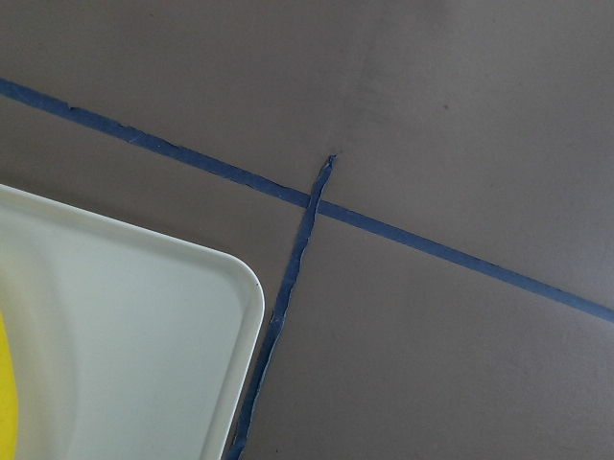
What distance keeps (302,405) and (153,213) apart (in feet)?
0.528

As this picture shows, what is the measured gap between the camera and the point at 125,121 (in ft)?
0.934

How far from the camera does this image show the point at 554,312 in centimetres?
36.1

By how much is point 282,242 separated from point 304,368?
0.086 metres

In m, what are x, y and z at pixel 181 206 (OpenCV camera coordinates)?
(-0.081, -0.017, 0.289)

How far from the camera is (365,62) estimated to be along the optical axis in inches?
13.16

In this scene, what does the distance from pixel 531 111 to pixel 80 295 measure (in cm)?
36.8

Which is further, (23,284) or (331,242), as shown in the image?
(331,242)

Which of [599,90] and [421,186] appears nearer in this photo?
[421,186]

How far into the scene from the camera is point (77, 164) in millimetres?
274

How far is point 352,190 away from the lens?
0.323 m

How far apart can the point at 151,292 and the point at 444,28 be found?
299 millimetres

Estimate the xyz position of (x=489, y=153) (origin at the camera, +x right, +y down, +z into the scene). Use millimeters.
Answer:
(146, -63, 357)

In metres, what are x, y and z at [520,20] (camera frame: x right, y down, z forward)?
(0.181, -0.180, 0.378)

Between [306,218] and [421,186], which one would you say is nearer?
[306,218]

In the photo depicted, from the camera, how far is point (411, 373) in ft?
1.060

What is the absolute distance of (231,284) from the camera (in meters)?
0.289

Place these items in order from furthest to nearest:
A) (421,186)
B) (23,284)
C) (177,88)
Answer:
(421,186) → (177,88) → (23,284)

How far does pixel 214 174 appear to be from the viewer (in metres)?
0.297

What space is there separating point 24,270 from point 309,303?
175 millimetres

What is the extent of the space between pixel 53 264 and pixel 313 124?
0.625 ft

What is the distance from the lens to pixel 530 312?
0.355 metres

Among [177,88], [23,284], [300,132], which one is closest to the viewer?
[23,284]
